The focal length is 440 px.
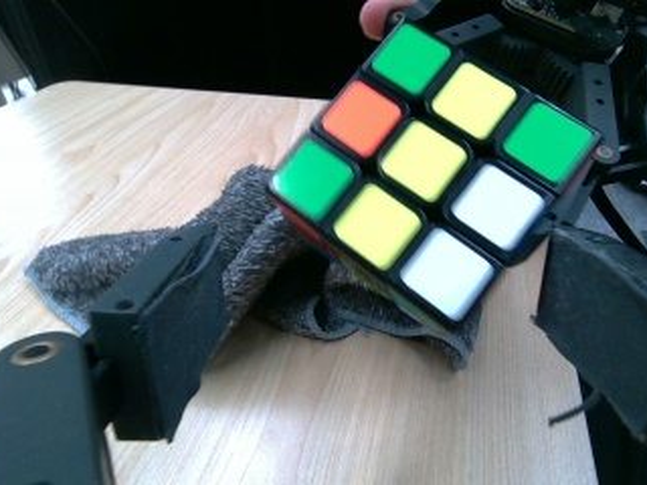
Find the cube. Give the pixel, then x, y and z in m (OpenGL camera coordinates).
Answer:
[429,172], at (0.028, 0.018, -0.113)

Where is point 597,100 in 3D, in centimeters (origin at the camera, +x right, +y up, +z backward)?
(9.7, 5.1, -15.1)

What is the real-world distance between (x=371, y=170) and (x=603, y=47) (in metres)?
0.113

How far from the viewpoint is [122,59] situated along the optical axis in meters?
1.342

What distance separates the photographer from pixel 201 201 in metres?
0.349

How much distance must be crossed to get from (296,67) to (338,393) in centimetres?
111.4

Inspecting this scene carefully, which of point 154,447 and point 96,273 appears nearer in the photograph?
point 154,447

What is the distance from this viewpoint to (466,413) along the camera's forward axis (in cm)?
19.6

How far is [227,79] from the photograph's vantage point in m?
1.276

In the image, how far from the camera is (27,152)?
0.429 m

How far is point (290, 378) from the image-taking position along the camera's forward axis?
0.706ft

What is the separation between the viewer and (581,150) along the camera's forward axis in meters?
0.112

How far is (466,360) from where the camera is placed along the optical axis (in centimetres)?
20.1

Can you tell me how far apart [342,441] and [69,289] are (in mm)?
176

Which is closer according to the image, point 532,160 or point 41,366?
point 41,366

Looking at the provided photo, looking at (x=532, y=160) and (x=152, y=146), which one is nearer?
(x=532, y=160)

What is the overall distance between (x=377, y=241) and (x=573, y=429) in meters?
0.148

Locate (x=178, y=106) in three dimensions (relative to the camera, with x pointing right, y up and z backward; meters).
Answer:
(-0.167, 0.159, -0.514)
